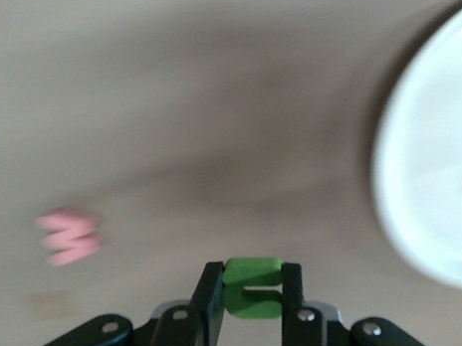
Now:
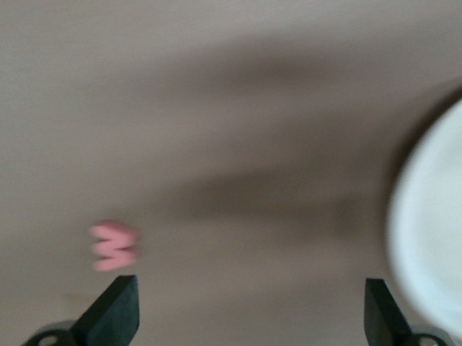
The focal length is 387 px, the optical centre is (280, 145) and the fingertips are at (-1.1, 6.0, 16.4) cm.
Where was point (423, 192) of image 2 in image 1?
[406, 137]
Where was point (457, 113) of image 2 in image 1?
[437, 43]
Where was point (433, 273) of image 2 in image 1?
[424, 223]
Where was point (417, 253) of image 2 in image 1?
[405, 204]
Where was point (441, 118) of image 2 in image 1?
[420, 51]
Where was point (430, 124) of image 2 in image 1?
[408, 60]
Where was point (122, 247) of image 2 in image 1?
[81, 236]
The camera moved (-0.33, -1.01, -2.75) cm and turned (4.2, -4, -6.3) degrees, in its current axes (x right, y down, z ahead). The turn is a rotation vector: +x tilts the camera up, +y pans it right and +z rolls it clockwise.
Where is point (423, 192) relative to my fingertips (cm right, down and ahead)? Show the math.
Same point in image 1: (406, 137)
Lens distortion: small
Corrected for the turn = (406, 137) rotated by (-4.2, 4, 6.3) degrees = (435, 181)
Shift in x = 435 - 423 = 12 px
Pixels from centre = 435 - 280 = 155 px
Depth = (focal length · move right - pixels from centre · move ahead) / shift = (387 · (-0.33) - 155 · (-2.75)) / 12 = (-127.71 - (-426.25)) / 12 = 298.54 / 12 = 24.9 cm
Right of the camera = (x - centre x) · depth / focal length = (423 - 280) · 24.9 / 387 = 9.2 cm
Down from the camera = (y - centre y) · depth / focal length = (192 - 145) · 24.9 / 387 = 3.0 cm
From the fingertips = (right, down, depth) - fingertips = (9.2, 3.0, 24.9) - (-1.1, 6.0, 16.4) = (10.3, -3.0, 8.5) cm
Between the fingers? no
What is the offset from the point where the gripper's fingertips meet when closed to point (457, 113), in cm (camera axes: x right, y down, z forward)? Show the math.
Same point in image 1: (437, 43)
Lens distortion: small
Corrected for the turn = (437, 43) rotated by (-4.2, 4, 6.3) degrees = (476, 90)
Shift in y = 90 - 113 = -23 px
Pixels from centre = 90 - 145 = -55 px
Depth = (focal length · move down - pixels from centre · move ahead) / shift = (387 · (-1.01) - (-55) · (-2.75)) / (-23) = (-390.87 - 151.25) / (-23) = -542.12 / (-23) = 23.6 cm
Right of the camera = (x - centre x) · depth / focal length = (457 - 280) · 23.6 / 387 = 10.8 cm
Down from the camera = (y - centre y) · depth / focal length = (113 - 145) · 23.6 / 387 = -2.0 cm
From the fingertips = (right, down, depth) - fingertips = (10.8, -2.0, 23.6) - (-1.1, 6.0, 16.4) = (11.9, -8.0, 7.2) cm
Between the fingers? no
